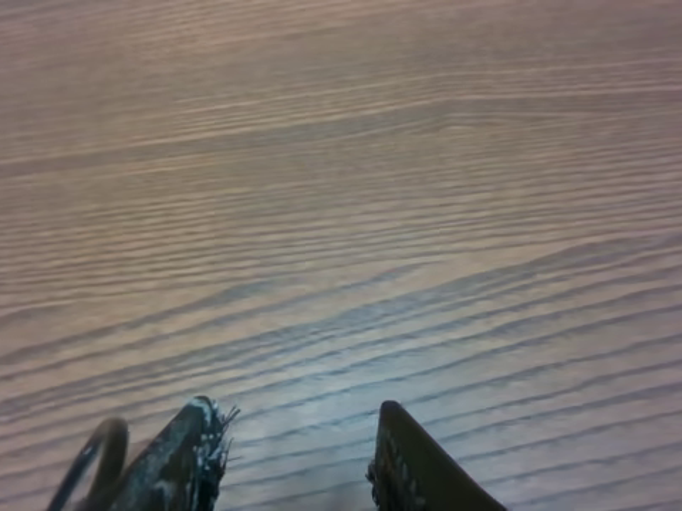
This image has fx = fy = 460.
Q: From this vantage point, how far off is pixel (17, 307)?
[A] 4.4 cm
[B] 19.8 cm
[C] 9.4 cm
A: B
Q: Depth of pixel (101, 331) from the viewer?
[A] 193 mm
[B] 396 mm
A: A
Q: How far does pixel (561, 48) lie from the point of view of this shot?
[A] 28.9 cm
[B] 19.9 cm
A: A
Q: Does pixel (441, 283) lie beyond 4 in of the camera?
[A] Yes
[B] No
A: A
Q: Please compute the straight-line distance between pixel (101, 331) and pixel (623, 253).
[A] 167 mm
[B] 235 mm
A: B
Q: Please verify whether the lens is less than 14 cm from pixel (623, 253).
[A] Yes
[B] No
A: B
